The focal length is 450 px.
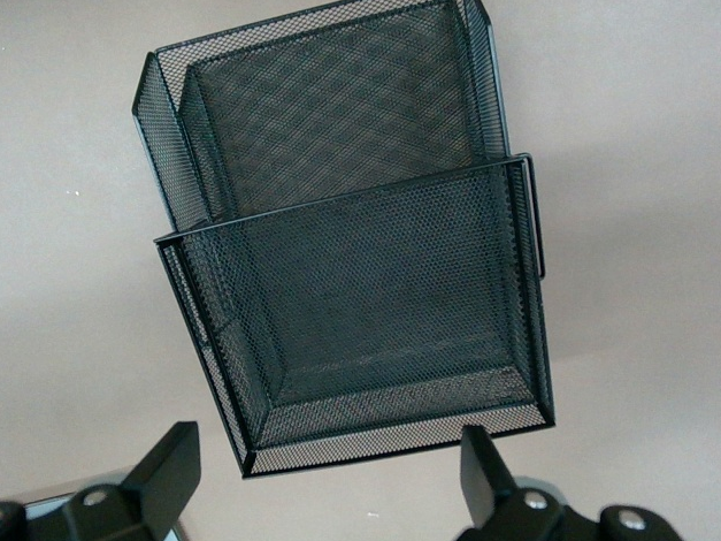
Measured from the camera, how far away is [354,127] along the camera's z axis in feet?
1.367

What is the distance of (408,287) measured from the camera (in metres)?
0.457

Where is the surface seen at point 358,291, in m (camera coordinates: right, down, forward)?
(-0.002, 0.022, 0.461)

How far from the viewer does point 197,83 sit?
0.408m

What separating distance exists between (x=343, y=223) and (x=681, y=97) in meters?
0.330

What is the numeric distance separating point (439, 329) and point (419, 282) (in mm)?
57

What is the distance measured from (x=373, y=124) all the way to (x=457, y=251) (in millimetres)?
147

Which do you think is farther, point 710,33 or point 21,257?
point 21,257

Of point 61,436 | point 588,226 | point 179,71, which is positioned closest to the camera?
point 179,71

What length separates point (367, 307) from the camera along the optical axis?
0.465 m

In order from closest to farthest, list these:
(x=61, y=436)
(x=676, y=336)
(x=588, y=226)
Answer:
(x=588, y=226)
(x=676, y=336)
(x=61, y=436)

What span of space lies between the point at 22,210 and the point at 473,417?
0.479m

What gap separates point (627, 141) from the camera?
16.14 inches

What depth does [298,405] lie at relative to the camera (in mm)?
426

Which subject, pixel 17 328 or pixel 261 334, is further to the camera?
pixel 17 328

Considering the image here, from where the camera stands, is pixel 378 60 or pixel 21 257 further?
pixel 21 257

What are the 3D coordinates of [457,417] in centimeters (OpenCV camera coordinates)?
(7.7, 11.6, 35.1)

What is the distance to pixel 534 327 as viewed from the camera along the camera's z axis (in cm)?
32.1

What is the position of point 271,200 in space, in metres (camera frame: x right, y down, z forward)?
(-0.087, -0.068, 0.439)

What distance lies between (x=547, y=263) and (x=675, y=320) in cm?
15.3

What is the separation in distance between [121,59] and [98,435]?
0.418m

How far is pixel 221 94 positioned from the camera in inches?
16.22

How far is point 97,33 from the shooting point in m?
0.403
